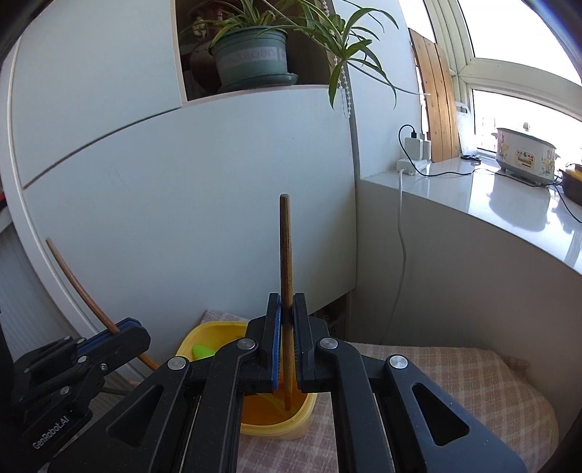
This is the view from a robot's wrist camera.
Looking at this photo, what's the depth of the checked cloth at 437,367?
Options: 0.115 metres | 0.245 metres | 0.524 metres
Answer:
0.245 metres
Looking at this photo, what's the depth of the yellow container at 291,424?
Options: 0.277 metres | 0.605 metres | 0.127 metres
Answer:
0.127 metres
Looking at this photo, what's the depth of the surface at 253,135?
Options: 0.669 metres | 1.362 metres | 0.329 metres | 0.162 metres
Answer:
0.329 metres
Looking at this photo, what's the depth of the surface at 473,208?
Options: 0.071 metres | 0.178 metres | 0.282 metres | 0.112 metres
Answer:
0.282 metres
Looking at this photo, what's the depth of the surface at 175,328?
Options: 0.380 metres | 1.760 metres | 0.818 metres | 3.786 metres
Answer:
0.380 metres
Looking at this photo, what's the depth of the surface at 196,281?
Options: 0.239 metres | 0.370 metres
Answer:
0.370 metres
